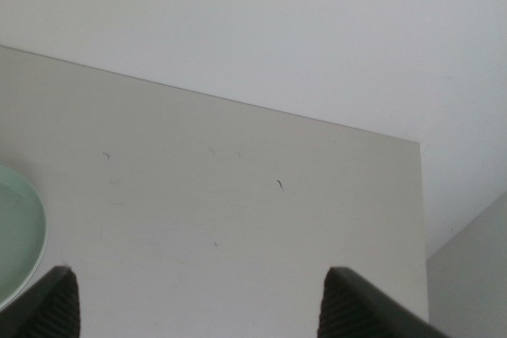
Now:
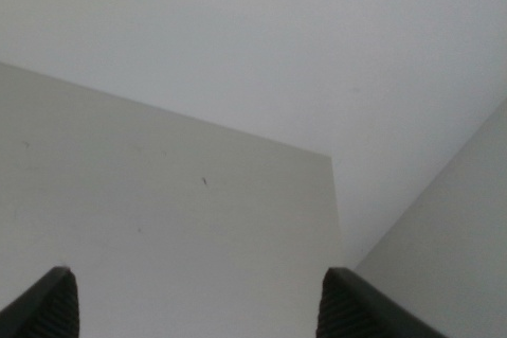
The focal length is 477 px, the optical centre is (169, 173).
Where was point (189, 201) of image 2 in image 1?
[266, 208]
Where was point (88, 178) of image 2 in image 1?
[165, 190]
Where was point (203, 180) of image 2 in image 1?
[279, 183]
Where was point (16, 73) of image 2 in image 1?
[91, 78]
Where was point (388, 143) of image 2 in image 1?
[486, 128]
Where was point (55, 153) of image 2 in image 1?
[133, 164]
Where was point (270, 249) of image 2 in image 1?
[350, 257]
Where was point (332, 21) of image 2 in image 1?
[422, 12]
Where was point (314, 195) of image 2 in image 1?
[399, 191]
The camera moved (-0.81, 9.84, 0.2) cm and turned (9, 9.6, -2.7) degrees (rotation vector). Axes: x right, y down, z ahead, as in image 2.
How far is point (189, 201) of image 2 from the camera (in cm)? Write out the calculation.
Match in image 1: (266, 208)
Lens distortion: small
With the camera's turn undone = (266, 208) rotated by (-9, -9.6, 2.7) degrees = (182, 286)
Parallax in y = 286 − 201 = 85 px
Pixels from centre = 286 − 173 = 113 px
Depth = (focal length × move down − pixels from centre × move ahead) / parallax = (477 × 9.84 − 113 × 0.2) / 85 = (4693.68 − 22.6) / 85 = 4671.08 / 85 = 55.0 cm
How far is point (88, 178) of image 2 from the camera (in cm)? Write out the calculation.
Match in image 1: (165, 190)
Lens distortion: small
With the camera's turn undone = (165, 190) rotated by (-9, -9.6, 2.7) degrees = (81, 265)
Parallax in y = 265 − 178 = 87 px
Pixels from centre = 265 − 173 = 92 px
Depth = (focal length × move down − pixels from centre × move ahead) / parallax = (477 × 9.84 − 92 × 0.2) / 87 = (4693.68 − 18.4) / 87 = 4675.28 / 87 = 53.7 cm
